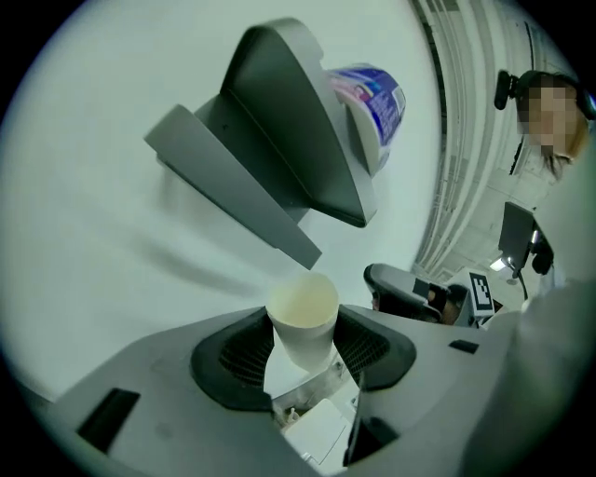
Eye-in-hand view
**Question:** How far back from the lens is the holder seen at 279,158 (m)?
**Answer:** 0.139

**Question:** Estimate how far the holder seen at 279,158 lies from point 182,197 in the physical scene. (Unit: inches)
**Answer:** 4.1

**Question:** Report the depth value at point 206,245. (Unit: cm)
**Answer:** 13.1

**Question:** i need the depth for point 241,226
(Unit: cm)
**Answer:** 14.8

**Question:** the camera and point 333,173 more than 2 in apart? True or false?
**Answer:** True

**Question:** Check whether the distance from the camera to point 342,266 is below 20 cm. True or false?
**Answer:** False

